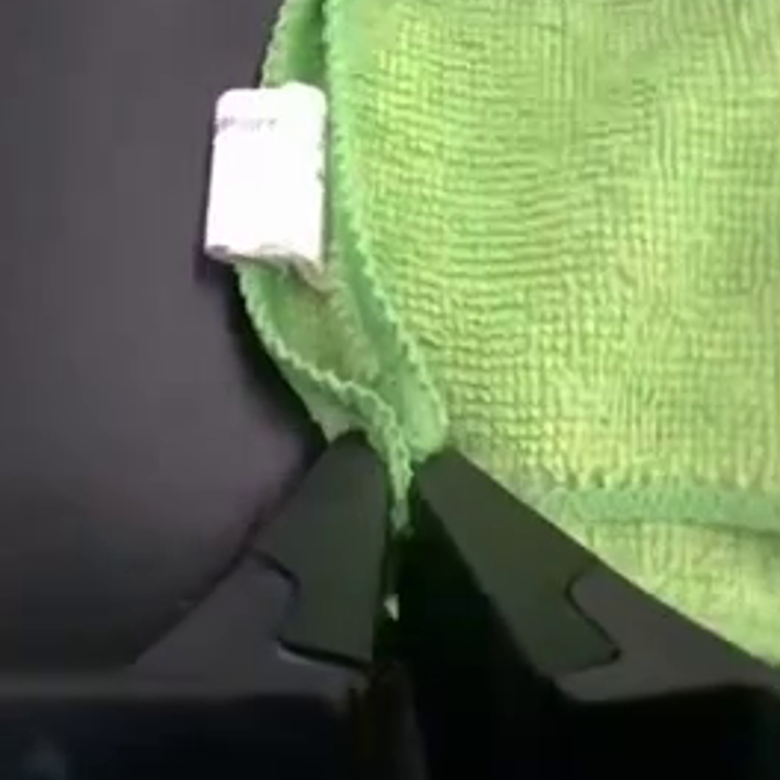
How wide is the white tag where the fingers would close on it in centimeters? Just the number. 1.3
Which is farther from the spot the photo was taken from, the towel or the white tag? towel
Distance, the towel near <763, 36> to the white tag near <264, 223> in centimeters? Just the number. 7.7
